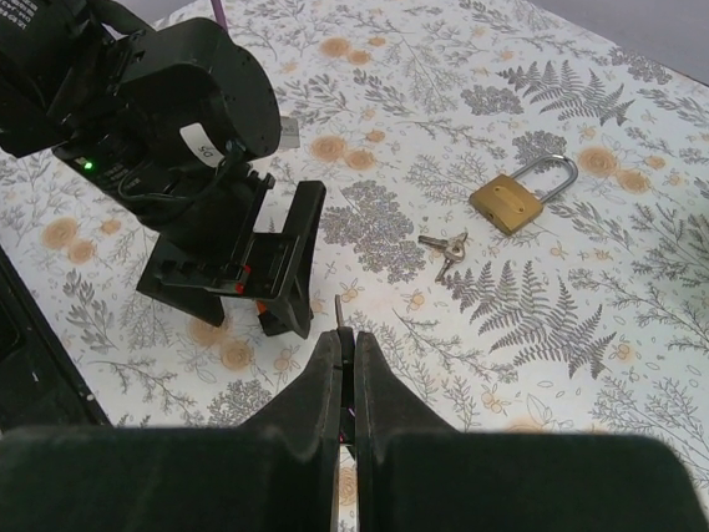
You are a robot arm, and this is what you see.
Which one is more in the foreground, the point at (573, 361) or the point at (110, 523)?

the point at (110, 523)

What's the z-distance of the point at (401, 344) from the camera (cm)?

42.5 centimeters

Give me the depth of the point at (323, 523). Give it in cm.

5.8 centimeters

Compare the depth of the point at (487, 56) and the point at (133, 8). Which is farther?

the point at (133, 8)

the depth at the point at (609, 440) (cm)?

3.4 centimeters

The point at (133, 8) to the point at (573, 361), how far (cm)?

75.9 centimeters

